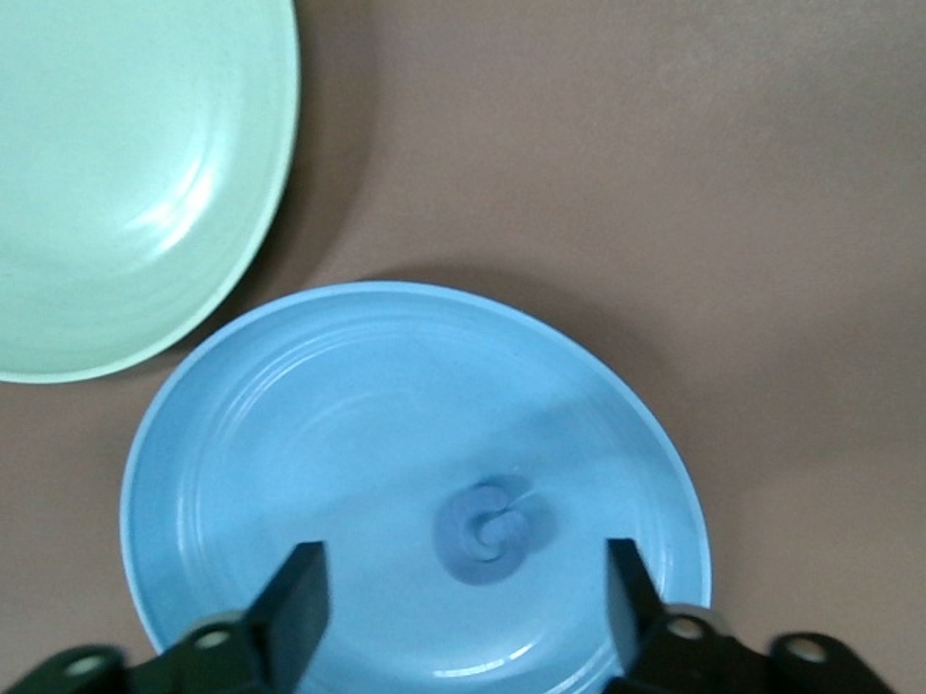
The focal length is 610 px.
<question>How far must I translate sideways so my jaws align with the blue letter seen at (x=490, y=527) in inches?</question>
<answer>0.2 in to the right</answer>
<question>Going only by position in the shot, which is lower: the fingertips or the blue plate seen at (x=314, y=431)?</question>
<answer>the fingertips</answer>
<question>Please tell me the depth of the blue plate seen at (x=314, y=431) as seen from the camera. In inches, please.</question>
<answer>8.8 in</answer>
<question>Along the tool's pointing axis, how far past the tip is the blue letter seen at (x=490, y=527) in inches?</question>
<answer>2.1 in</answer>
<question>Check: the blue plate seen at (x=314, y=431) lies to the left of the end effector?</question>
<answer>yes</answer>
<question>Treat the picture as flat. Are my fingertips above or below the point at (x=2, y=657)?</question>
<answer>above</answer>
